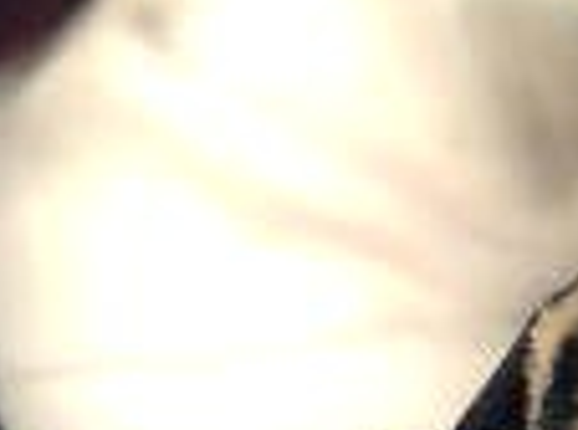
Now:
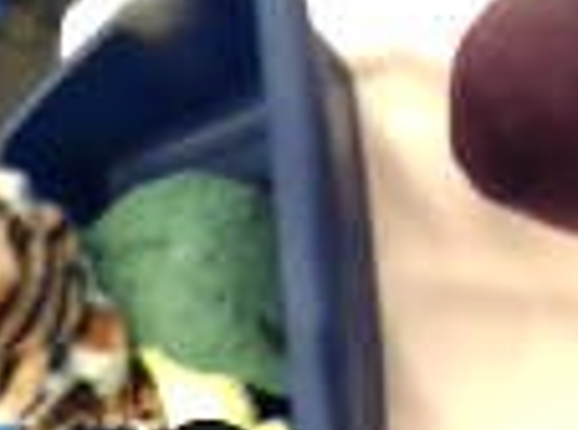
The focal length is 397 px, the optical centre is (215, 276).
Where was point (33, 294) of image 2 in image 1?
moved
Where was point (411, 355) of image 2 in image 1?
out of view
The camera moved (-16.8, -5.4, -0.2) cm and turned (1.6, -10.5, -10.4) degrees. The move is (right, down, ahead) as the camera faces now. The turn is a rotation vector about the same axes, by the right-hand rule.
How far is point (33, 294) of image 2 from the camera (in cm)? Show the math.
In image 1: it moved, so can't triangulate
Depth ~ 15.1 cm
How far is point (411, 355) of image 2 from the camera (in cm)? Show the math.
In image 1: out of view, so can't triangulate
Depth ~ 17.8 cm
